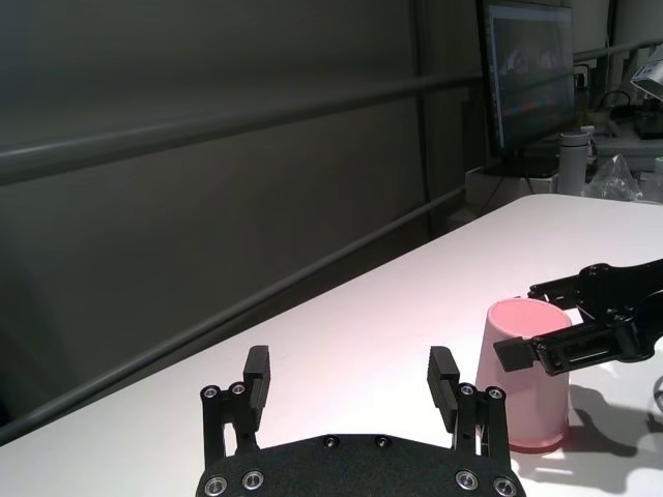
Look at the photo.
farther of the spot at column 348, row 397 and the spot at column 583, row 130: the spot at column 583, row 130
true distance the spot at column 551, row 179 to the spot at column 321, row 178: 0.63 meters
viewer distance to the spot at column 117, row 135: 0.58 meters
